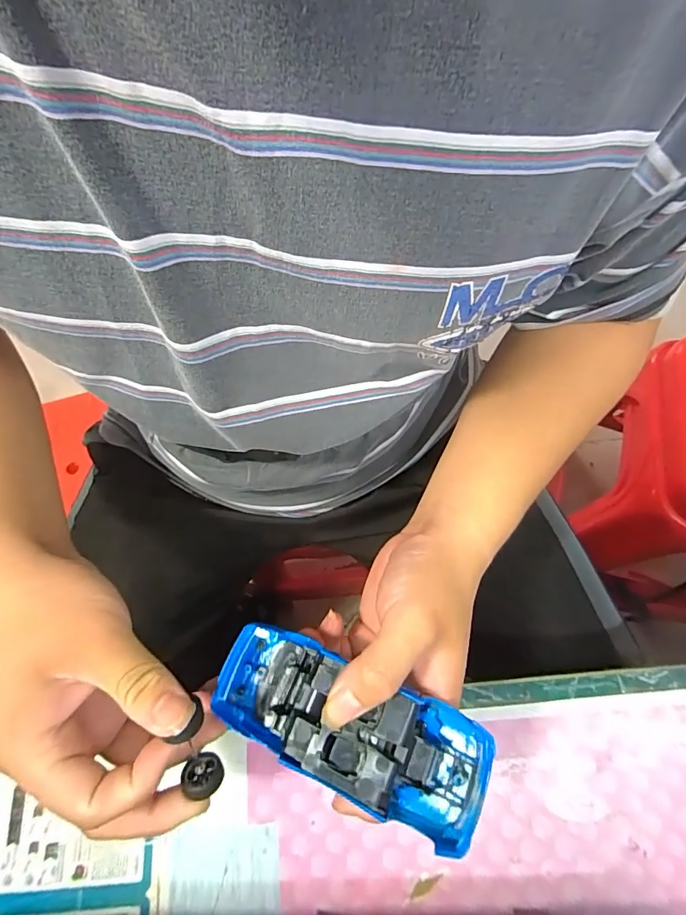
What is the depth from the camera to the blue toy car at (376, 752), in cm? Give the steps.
Edges: (226, 657), (484, 802)
True size parallel to the image plane ≈ 14.5 cm
Size in the image = √((484 − 226)² + (802 − 657)²) = 296 px
Focal length ≈ 460 px
Distance from the camera = focal length × true size / size in the image = 460 × 14.5 / 296 = 22.5 cm
